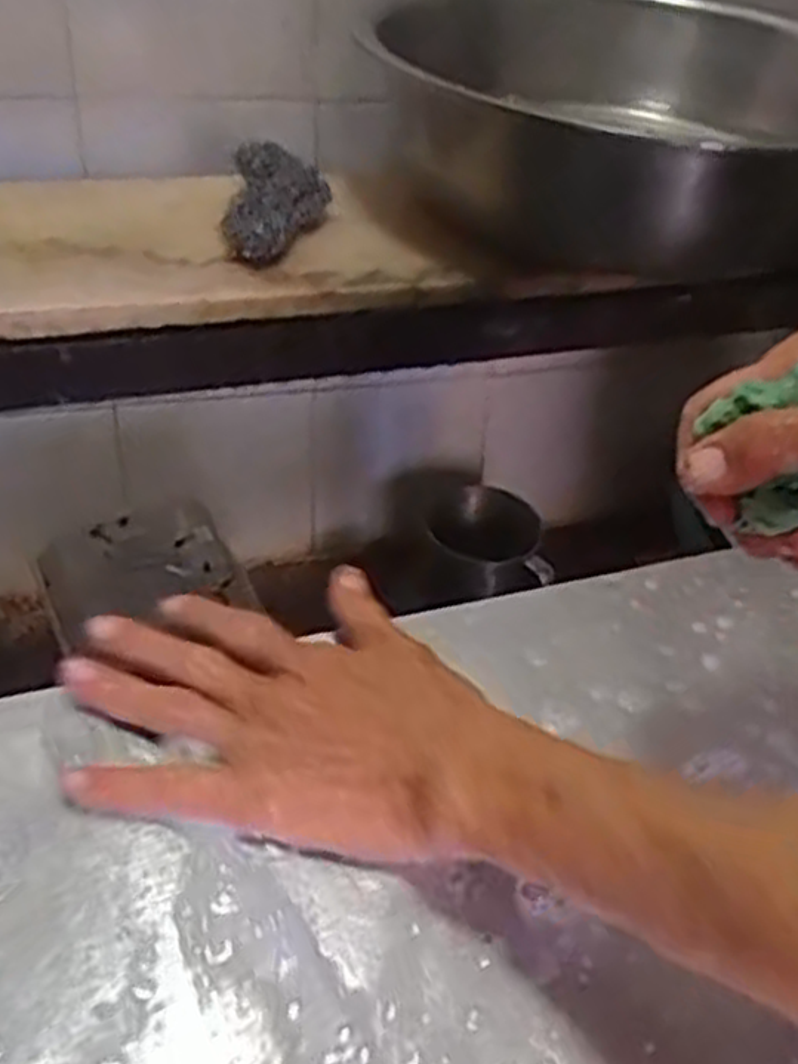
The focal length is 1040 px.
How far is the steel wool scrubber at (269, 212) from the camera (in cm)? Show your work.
Edge pixels: (268, 140), (268, 266)
Actual size ≈ 8.5 cm
Size in the image = 266 - 140 = 126 px
Distance = focal length · actual size / size in the image = 1040 · 8.5 / 126 = 70.2 cm
